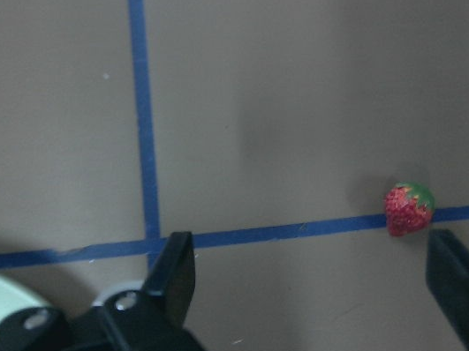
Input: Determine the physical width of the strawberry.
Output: It's about 3.0 cm across.
